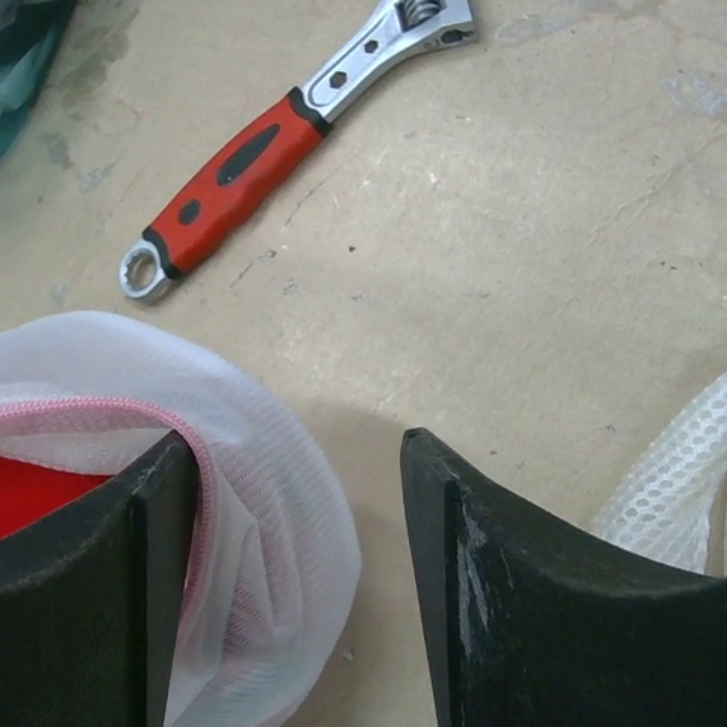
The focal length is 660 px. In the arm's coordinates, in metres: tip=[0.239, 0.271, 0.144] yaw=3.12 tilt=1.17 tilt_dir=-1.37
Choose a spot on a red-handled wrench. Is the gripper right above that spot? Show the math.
Red-handled wrench: at (318, 102)
Where the gripper would land: (455, 476)
Gap right in the picture ≈ -0.051 m
Gap up in the picture ≈ 0.175 m
Picture right, in the arm's axes = (cos(yaw), sin(yaw)) = (cos(3.12), sin(3.12)) = (-1.000, 0.022)
Picture up, in the arm's axes = (-sin(yaw), cos(yaw)) = (-0.022, -1.000)
Move = gap right * picture right + gap up * picture up = -0.051 * (-1.000, 0.022) + 0.175 * (-0.022, -1.000) = (0.047, -0.176) m
Target = tip + move = (0.239, 0.271) + (0.047, -0.176) = (0.286, 0.095) m
Length of the move = sqrt(0.047^2 + (-0.176)^2) = 0.182 m
Lined up (within 0.02 m)? 0.182 >= 0.02, so no
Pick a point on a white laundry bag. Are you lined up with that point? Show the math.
White laundry bag: at (59, 423)
Where the gripper would land: (455, 476)
Gap right in the picture ≈ -0.038 m
Gap up in the picture ≈ 0.002 m
Picture right, in the arm's axes = (cos(yaw), sin(yaw)) = (cos(3.12), sin(3.12)) = (-1.000, 0.022)
Picture up, in the arm's axes = (-sin(yaw), cos(yaw)) = (-0.022, -1.000)
Move = gap right * picture right + gap up * picture up = -0.038 * (-1.000, 0.022) + 0.002 * (-0.022, -1.000) = (0.038, -0.003) m
Target = tip + move = (0.239, 0.271) + (0.038, -0.003) = (0.277, 0.268) m
Length of the move = sqrt(0.038^2 + (-0.003)^2) = 0.038 m
Lined up (within 0.02 m)? 0.038 >= 0.02, so no
